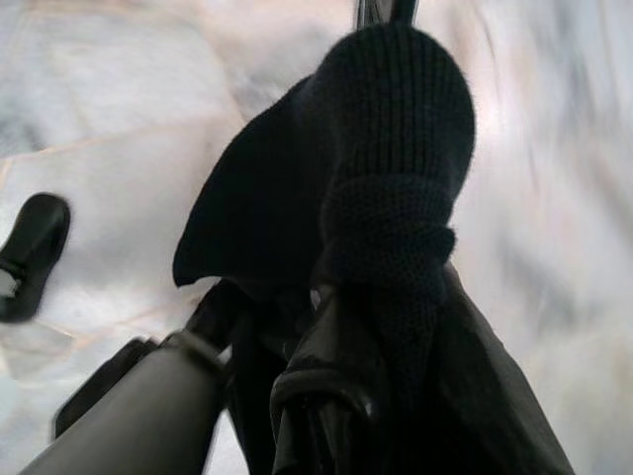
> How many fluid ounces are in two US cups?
Two US cups hold 16 US fluid ounces.
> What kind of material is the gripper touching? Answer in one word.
Fabric
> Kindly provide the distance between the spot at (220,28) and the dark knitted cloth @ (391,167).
64.6 centimeters
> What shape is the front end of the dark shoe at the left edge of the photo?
The end of the shoe is rounded.
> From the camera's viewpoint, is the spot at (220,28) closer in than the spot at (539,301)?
Yes
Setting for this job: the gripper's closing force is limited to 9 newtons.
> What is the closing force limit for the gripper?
The closing force limit is 9 newtons.
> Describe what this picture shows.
A dark ribbed knit item is bunched up at the gripper above a pale, marble-like floor, with a dark shoe at the left edge.
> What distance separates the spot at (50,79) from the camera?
56.8 centimeters
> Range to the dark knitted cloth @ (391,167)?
6.2 centimeters
